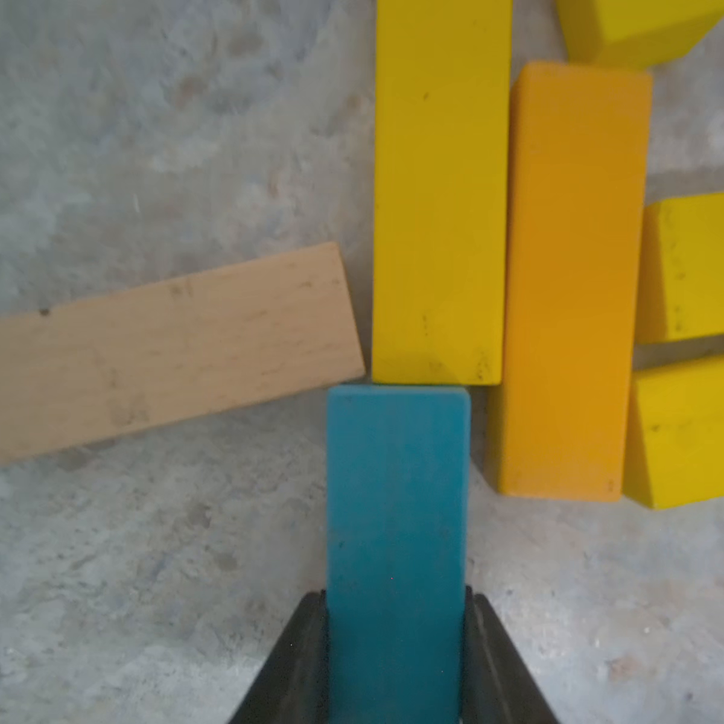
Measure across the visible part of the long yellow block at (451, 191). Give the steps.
Real span ≈ 2.8 cm
Edge pixels: (375, 190), (506, 192)
Span in pixels = sqrt((506 - 375)^2 + (192 - 190)^2) = 131 px
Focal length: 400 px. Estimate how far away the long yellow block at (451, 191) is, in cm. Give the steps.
Distance from the camera = focal length * real span / span in pixels = 400 * 2.8 / 131 = 8.5 cm
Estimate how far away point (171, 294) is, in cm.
8.6
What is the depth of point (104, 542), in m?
0.10
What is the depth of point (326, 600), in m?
0.09
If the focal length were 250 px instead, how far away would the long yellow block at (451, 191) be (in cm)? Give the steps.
Distance from the camera = focal length * real span / span in pixels = 250 * 2.8 / 131 = 5.3 cm
